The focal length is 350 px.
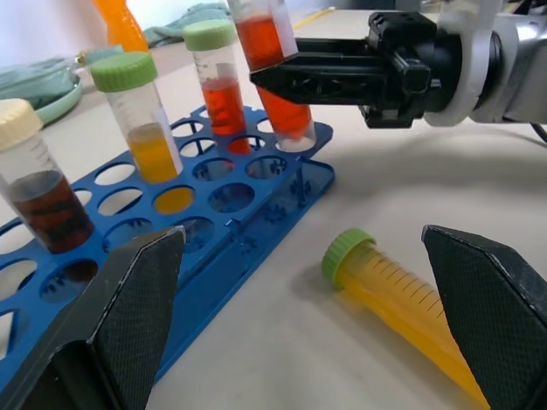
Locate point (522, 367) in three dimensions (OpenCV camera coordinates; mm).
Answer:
(45, 30, 62)

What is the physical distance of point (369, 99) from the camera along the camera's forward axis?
185 mm

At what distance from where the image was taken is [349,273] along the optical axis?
178 millimetres

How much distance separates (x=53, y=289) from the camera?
17.1 centimetres

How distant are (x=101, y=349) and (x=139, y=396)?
0.057 feet

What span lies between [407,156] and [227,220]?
180 millimetres

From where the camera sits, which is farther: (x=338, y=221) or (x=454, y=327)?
(x=338, y=221)

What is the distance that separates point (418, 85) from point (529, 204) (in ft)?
0.435

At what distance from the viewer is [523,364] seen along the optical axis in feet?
0.202

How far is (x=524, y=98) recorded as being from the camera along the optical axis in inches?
7.66

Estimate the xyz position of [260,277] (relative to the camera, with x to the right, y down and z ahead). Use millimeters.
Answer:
(-8, 44, 212)

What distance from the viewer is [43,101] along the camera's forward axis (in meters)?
0.437

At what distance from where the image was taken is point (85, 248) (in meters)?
0.176

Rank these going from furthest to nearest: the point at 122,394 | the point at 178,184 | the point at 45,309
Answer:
1. the point at 178,184
2. the point at 45,309
3. the point at 122,394

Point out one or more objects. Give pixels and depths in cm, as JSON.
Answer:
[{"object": "red test tube", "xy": [259, 42], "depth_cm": 18.6}]

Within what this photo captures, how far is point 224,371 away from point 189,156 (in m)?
0.154

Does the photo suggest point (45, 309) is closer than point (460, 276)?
No

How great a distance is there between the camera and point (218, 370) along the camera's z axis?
0.170 metres
